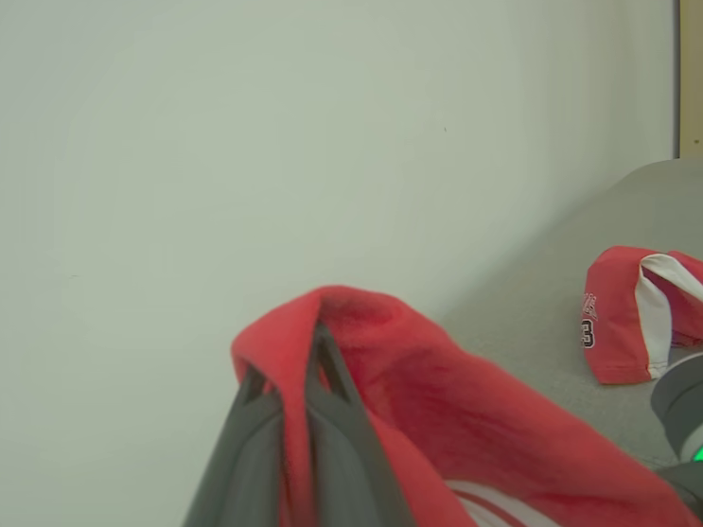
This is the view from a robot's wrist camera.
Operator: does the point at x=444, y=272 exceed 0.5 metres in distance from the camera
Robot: Yes.
